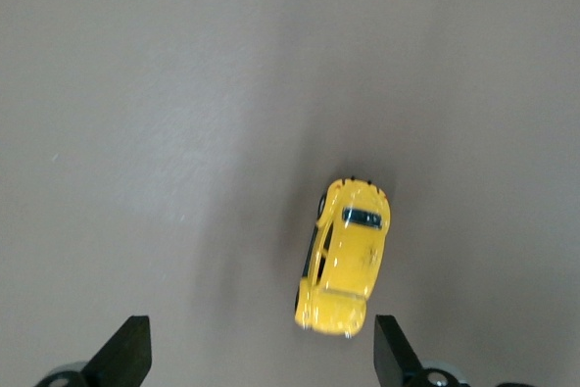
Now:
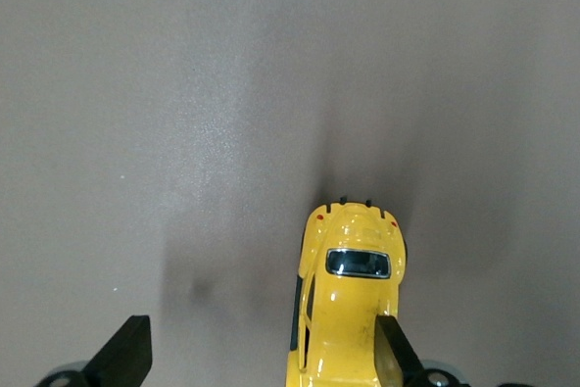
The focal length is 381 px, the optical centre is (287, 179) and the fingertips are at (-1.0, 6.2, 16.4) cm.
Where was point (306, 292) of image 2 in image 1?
[324, 234]
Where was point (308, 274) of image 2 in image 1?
[326, 223]
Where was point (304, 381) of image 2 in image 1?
[313, 293]
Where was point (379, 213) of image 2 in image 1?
[376, 189]
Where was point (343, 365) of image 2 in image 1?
[344, 283]
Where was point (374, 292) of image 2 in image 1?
[370, 237]
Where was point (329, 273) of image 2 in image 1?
[342, 222]
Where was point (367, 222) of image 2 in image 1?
[368, 194]
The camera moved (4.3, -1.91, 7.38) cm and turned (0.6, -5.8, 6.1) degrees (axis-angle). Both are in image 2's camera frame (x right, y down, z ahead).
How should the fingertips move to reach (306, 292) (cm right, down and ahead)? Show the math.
Same point in image 1: (324, 234)
Lens distortion: small
Corrected for the turn = (324, 234) rotated by (-0.6, 5.8, -6.1) degrees = (369, 233)
Shift in x = 369 - 306 = 63 px
Pixels from centre = 369 - 287 = 82 px
Depth = (focal length × move right - pixels from centre × move ahead) / shift = (381 × 4.3 - 82 × 7.38) / 63 = (1638.3 - 605.16) / 63 = 1033.14 / 63 = 16.4 cm
Right of the camera = (x - centre x) × depth / focal length = (306 - 287) × 16.4 / 381 = 0.8 cm
Down from the camera = (y - centre y) × depth / focal length = (292 - 179) × 16.4 / 381 = 4.9 cm
From the fingertips = (right, down, depth) - fingertips = (0.8, 4.9, 16.4) - (-1.0, 6.2, 16.4) = (1.8, -1.3, 0.0) cm
Between the fingers? maybe
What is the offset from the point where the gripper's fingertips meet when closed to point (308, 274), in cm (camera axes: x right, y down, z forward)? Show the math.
Same point in image 1: (326, 223)
Lens distortion: small
Corrected for the turn = (326, 223) rotated by (-0.6, 5.8, -6.1) degrees = (370, 221)
Shift in x = 370 - 308 = 62 px
Pixels from centre = 370 - 287 = 83 px
Depth = (focal length × move right - pixels from centre × move ahead) / shift = (381 × 4.3 - 83 × 7.38) / 62 = (1638.3 - 612.54) / 62 = 1025.76 / 62 = 16.5 cm
Right of the camera = (x - centre x) × depth / focal length = (308 - 287) × 16.5 / 381 = 0.9 cm
Down from the camera = (y - centre y) × depth / focal length = (274 - 179) × 16.5 / 381 = 4.1 cm
From the fingertips = (right, down, depth) - fingertips = (0.9, 4.1, 16.5) - (-1.0, 6.2, 16.4) = (1.9, -2.1, 0.1) cm
Between the fingers? no
